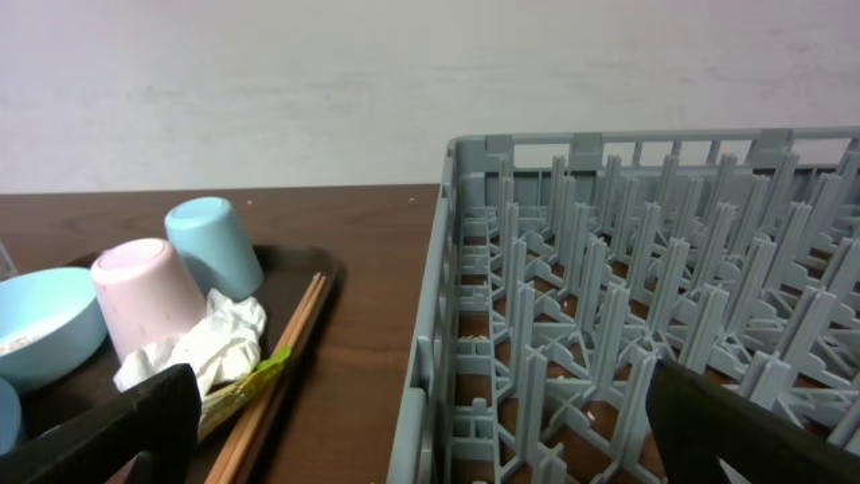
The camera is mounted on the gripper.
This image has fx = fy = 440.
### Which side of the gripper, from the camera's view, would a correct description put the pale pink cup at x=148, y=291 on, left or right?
left

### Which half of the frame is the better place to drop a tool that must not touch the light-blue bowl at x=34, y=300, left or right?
right

